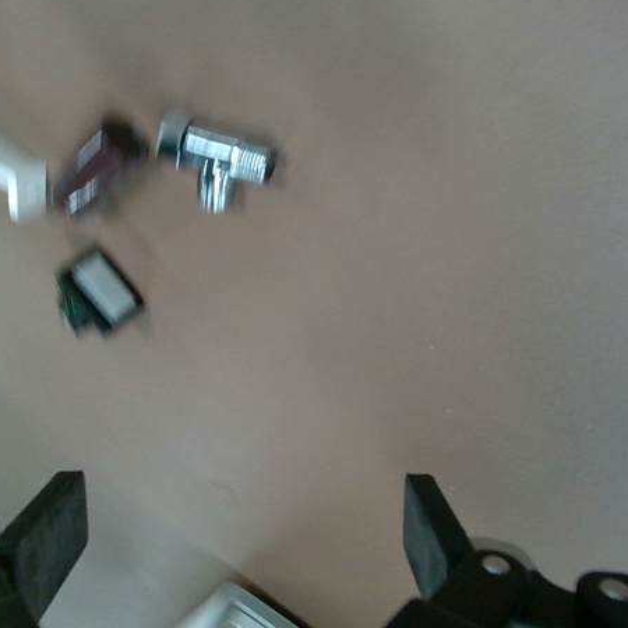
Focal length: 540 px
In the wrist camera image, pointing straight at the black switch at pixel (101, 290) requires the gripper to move up.
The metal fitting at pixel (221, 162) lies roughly 16 centimetres from the fingertips.
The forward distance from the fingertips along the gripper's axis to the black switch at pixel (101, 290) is 18 centimetres.
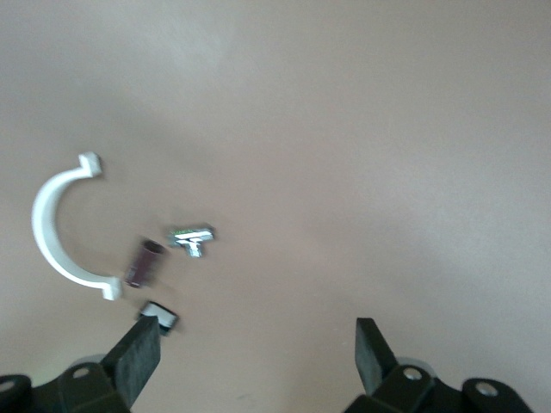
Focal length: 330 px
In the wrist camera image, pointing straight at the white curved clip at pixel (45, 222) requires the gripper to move up.
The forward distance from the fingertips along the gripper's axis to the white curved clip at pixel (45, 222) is 29 centimetres.
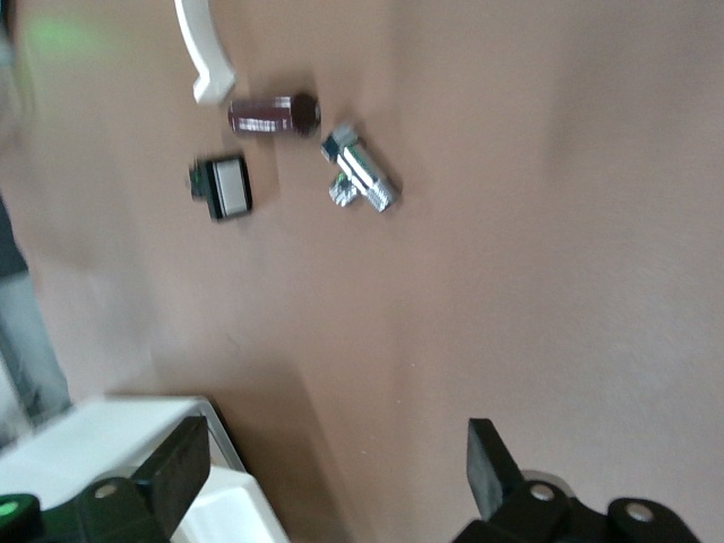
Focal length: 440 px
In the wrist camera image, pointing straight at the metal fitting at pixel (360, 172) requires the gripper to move up.
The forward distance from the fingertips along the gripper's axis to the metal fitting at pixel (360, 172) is 12 centimetres.
